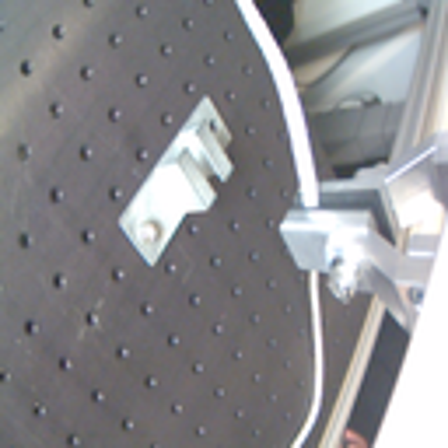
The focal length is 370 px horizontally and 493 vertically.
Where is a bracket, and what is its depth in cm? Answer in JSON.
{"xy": [180, 180], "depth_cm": 21.2}
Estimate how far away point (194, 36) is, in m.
0.243
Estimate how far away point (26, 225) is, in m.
0.178
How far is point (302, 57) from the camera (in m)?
1.070
